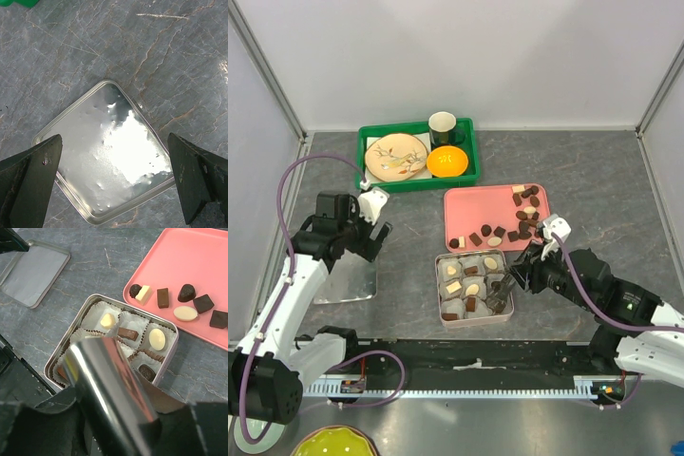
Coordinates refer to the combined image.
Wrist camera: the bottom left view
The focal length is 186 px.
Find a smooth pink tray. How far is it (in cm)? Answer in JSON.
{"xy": [210, 257], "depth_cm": 36.3}
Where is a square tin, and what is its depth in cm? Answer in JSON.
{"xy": [171, 352], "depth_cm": 28.5}
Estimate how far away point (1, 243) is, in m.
0.312
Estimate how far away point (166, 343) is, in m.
0.315
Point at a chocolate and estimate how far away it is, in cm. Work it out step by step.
Pixel: (185, 313)
Endpoints: (174, 313), (197, 313)
Apparent size = 197 - 174 = 23 px
True size ~ 4.0 cm
Depth = focal length * true size / apparent size = 186 * 4.0 / 23 = 32.3 cm
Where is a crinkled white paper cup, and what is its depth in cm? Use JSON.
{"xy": [130, 319], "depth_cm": 35.1}
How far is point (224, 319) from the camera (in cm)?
30.4
